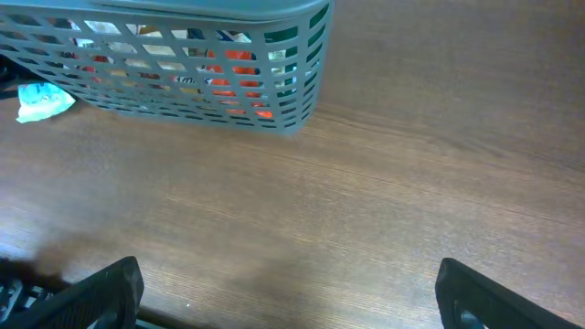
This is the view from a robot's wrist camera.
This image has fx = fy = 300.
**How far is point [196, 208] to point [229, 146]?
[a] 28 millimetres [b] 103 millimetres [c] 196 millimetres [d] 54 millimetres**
[b] 103 millimetres

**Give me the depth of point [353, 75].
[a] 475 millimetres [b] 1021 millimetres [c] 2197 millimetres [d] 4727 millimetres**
[a] 475 millimetres

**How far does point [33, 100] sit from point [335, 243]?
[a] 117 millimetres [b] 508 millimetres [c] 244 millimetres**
[b] 508 millimetres

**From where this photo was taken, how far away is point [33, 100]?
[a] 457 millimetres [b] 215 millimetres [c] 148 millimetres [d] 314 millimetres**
[a] 457 millimetres

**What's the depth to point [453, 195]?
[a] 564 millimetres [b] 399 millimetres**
[b] 399 millimetres

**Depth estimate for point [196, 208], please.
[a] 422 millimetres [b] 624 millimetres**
[a] 422 millimetres

